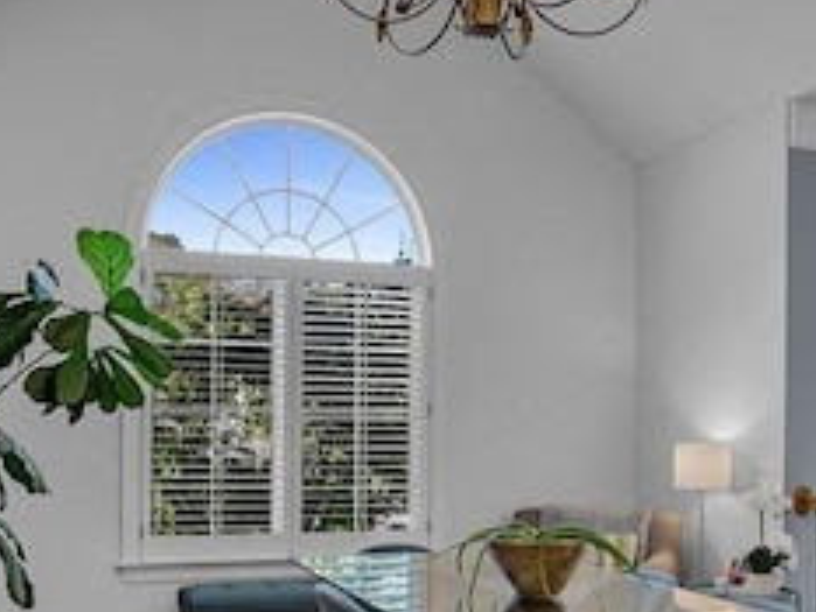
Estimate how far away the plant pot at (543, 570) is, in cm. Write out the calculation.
Endpoints: (489, 550), (584, 550)
Actual span ~ 24.5 cm
Span in the image = 584 - 489 = 95 px
Focal length ~ 1090 px
Distance from the camera = focal length * actual span / span in the image = 1090 * 24.5 / 95 = 281.1 cm
